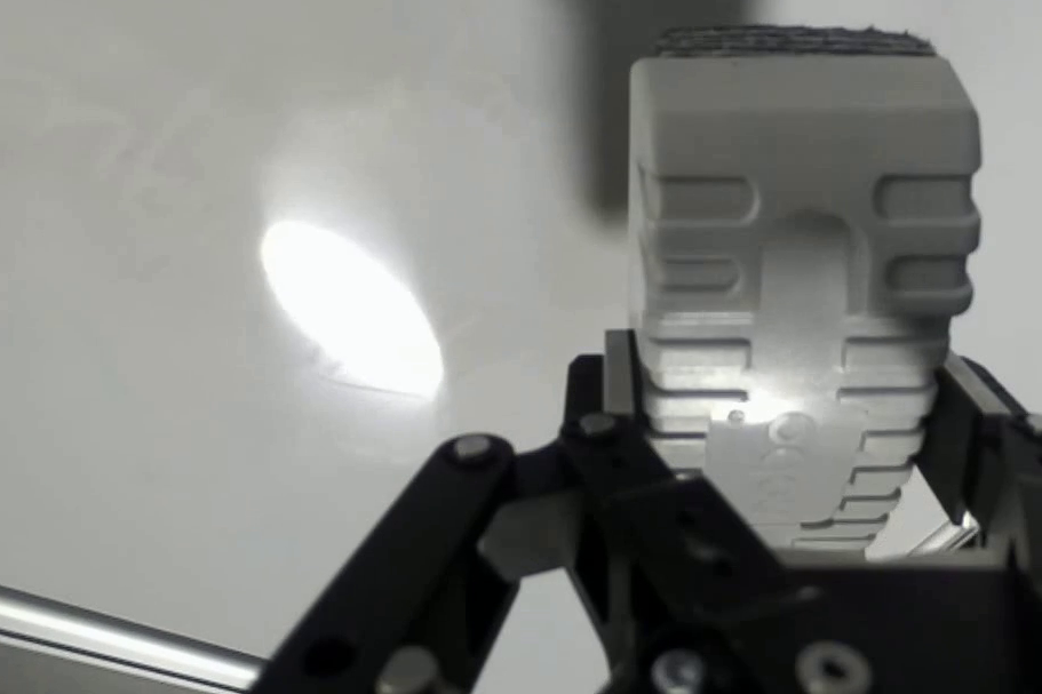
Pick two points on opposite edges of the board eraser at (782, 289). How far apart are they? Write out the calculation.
True span ≈ 5.9 cm
Endpoints: (636, 289), (971, 289)
Span in pixels = 971 - 636 = 335 px
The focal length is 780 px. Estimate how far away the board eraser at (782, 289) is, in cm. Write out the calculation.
Depth = focal length * true span / span in pixels = 780 * 5.9 / 335 = 13.7 cm
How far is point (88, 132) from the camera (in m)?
0.214
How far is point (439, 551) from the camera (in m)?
0.097
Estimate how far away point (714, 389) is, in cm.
14.3
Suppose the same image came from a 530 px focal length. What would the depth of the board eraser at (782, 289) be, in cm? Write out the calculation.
Depth = focal length * true span / span in pixels = 530 * 5.9 / 335 = 9.3 cm
